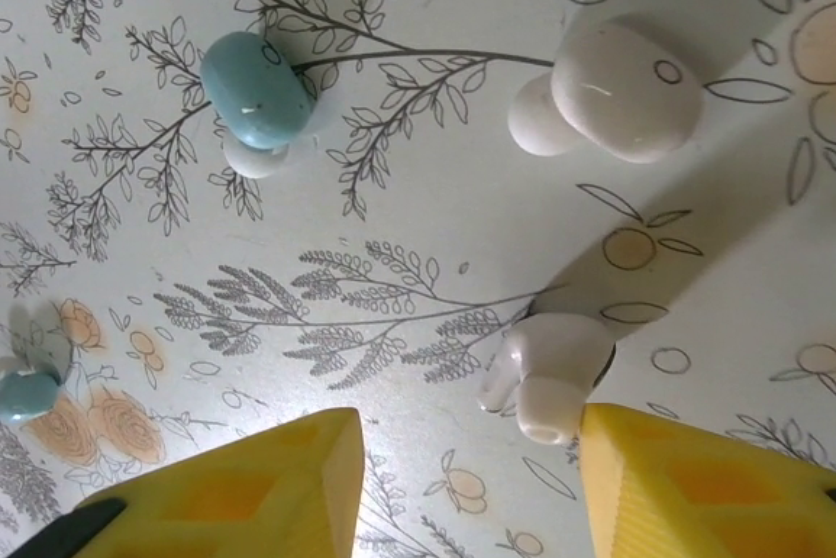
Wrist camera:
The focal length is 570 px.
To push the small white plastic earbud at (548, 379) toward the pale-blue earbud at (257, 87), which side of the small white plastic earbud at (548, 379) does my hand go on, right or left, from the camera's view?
Right

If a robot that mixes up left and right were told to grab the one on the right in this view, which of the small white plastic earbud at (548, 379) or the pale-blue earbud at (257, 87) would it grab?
The pale-blue earbud

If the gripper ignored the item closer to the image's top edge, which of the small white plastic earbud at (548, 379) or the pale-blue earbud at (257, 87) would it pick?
The small white plastic earbud

